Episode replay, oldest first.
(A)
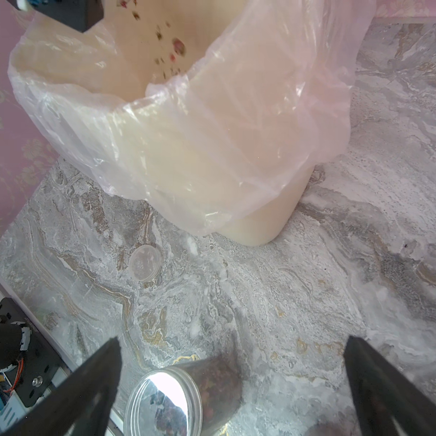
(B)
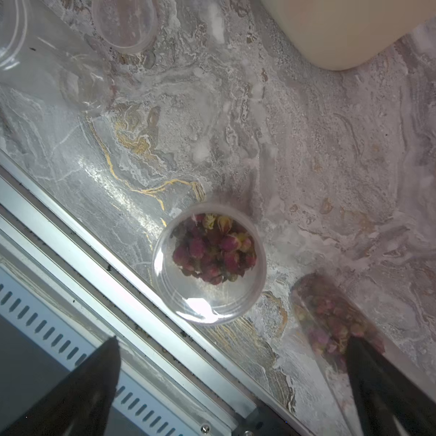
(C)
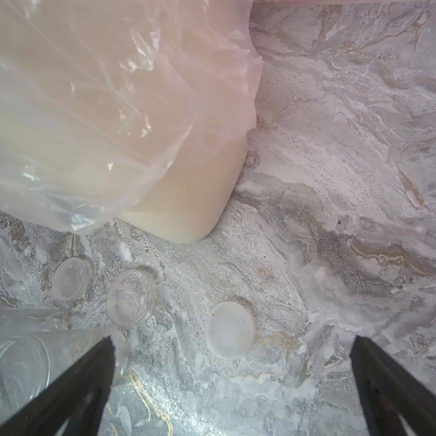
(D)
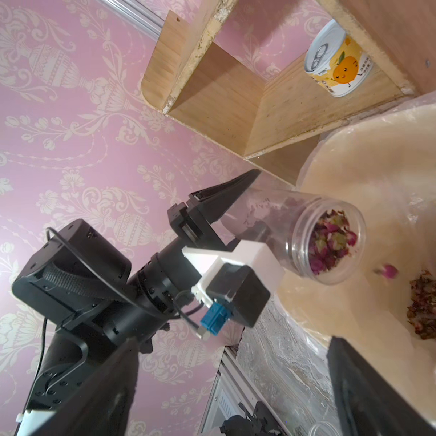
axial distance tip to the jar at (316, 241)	0.069 m
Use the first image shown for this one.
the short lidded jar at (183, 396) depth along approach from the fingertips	0.051 m
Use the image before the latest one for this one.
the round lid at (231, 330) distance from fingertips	0.194 m
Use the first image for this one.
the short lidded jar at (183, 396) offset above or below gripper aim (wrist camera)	down 0.122 m
